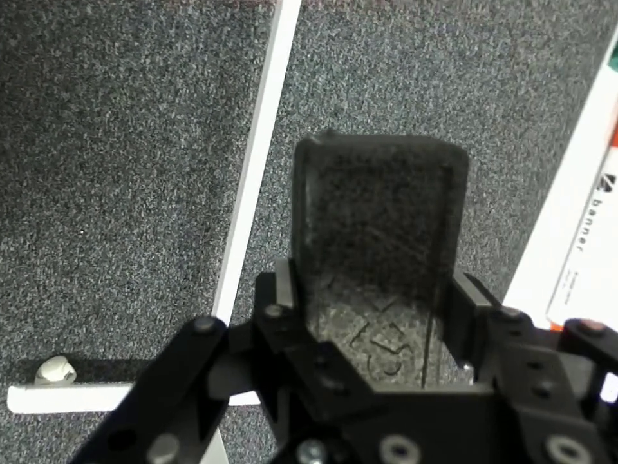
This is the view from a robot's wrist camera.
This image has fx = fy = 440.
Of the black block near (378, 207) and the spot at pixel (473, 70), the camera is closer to the black block near (378, 207).
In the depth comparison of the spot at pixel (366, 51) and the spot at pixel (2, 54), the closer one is the spot at pixel (2, 54).
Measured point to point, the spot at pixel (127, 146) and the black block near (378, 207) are 81.8 cm apart.
